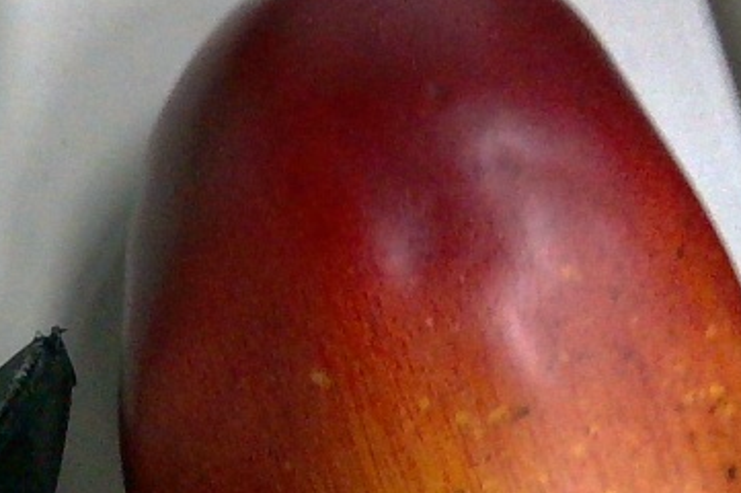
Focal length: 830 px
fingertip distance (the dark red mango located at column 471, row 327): 3.6 centimetres
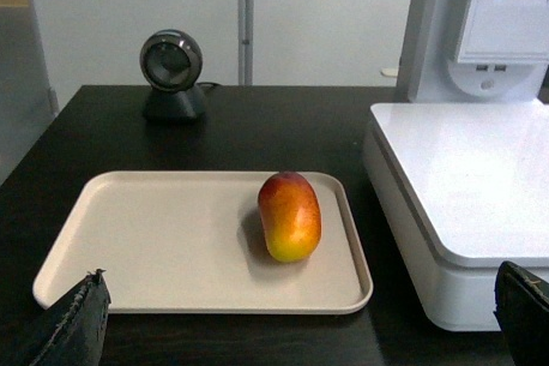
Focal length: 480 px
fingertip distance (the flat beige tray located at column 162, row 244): 41.2 centimetres
